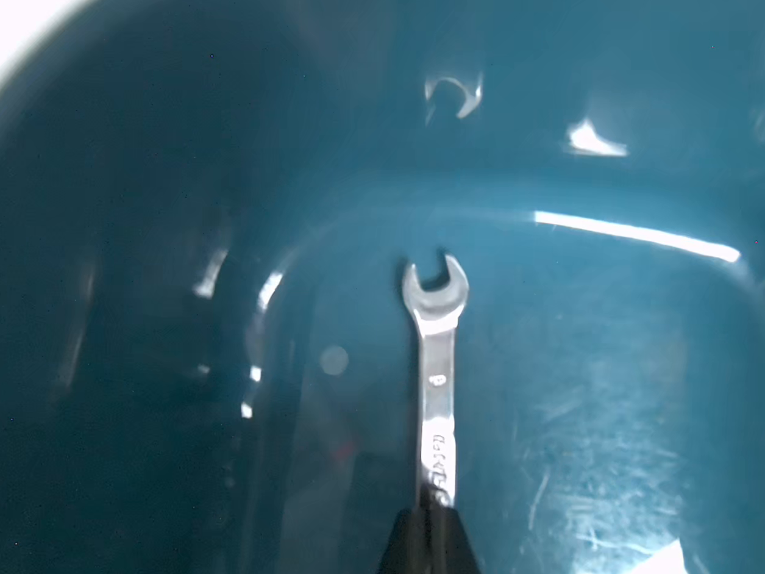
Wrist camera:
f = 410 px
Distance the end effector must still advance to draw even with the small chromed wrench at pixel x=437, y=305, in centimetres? 2
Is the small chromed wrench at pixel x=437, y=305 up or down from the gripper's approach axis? up
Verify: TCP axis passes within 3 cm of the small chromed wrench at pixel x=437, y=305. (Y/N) N
